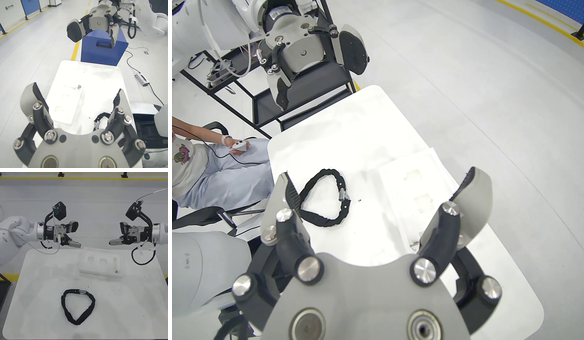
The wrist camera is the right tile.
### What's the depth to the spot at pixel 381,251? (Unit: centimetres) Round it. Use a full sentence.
The estimated depth of the spot at pixel 381,251 from the camera is 46 cm.

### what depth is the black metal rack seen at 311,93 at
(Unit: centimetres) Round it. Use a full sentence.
The black metal rack seen at 311,93 is at a depth of 106 cm.

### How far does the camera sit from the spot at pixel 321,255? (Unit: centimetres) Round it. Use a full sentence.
The spot at pixel 321,255 lies at roughly 6 cm from the camera.

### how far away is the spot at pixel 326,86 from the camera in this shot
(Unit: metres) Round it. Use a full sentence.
The z-distance from the camera to the spot at pixel 326,86 is 1.05 m.

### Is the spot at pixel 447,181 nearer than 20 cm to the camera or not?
no

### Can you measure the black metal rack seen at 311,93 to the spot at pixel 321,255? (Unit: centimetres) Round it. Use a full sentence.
The segment joining the black metal rack seen at 311,93 and the spot at pixel 321,255 has a length of 119 cm.

